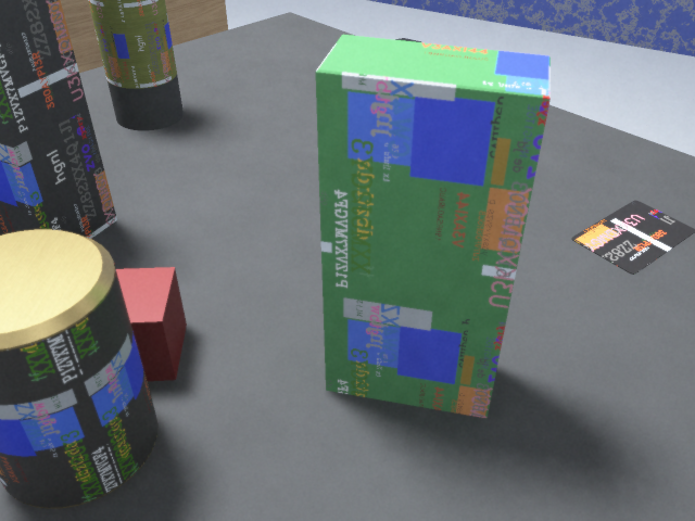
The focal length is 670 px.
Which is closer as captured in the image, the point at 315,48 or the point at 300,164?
the point at 300,164

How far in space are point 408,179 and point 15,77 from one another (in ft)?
0.830

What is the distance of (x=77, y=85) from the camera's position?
1.417ft

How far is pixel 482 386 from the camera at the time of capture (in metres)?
0.339

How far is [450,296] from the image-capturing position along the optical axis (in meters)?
0.308

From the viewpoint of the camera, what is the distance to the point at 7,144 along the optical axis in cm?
40.5

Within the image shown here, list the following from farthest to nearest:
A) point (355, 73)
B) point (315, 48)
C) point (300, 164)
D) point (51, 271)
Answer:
point (315, 48), point (300, 164), point (51, 271), point (355, 73)

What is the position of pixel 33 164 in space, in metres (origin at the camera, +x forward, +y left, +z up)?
(0.419, 0.191, 0.059)

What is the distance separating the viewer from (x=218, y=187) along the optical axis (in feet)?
1.761

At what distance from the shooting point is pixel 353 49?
27.3cm

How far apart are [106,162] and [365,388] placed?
330 mm

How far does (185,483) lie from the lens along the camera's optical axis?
326 mm

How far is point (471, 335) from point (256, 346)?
13.8 centimetres

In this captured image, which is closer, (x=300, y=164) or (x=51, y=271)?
(x=51, y=271)

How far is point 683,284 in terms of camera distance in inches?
17.34

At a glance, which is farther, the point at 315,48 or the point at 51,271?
the point at 315,48

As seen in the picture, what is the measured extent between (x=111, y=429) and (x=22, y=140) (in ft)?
0.659

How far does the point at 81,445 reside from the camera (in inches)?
11.53

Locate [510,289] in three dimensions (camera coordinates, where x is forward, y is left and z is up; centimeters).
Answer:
(29.7, -7.4, -1.3)

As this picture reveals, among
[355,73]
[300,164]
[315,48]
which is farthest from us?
[315,48]

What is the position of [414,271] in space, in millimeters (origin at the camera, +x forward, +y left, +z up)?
(304, -31, -5)

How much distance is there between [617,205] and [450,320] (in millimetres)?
269

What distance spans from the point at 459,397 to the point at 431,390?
0.050 ft
